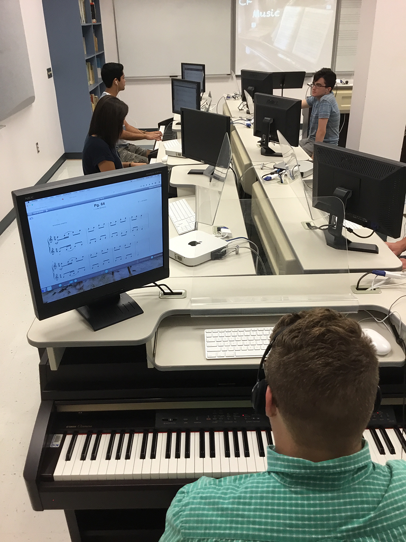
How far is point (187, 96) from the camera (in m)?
4.395
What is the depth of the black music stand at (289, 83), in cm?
508.2
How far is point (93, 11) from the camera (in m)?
6.406
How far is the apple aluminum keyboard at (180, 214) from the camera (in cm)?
243.4
